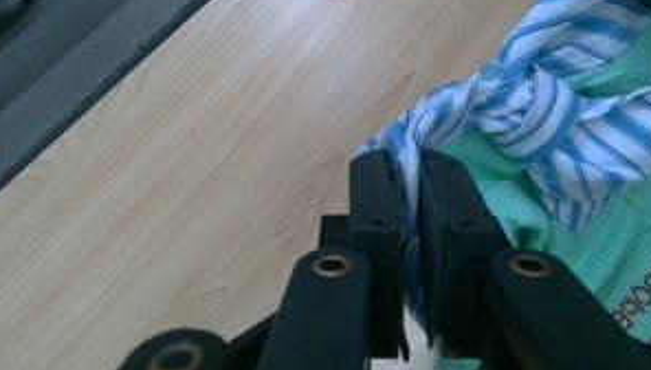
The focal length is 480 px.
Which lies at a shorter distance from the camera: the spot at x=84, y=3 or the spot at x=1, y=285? The closer one is the spot at x=1, y=285.
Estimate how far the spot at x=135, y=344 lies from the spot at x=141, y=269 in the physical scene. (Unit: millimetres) roughly 41 mm
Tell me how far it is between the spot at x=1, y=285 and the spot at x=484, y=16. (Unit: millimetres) Best guess: 346 mm.
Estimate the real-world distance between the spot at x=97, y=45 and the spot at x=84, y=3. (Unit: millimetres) About 208 mm.
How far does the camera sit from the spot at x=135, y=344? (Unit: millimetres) It's about 262 mm away.
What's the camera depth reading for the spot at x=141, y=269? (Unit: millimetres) 282 mm or so.
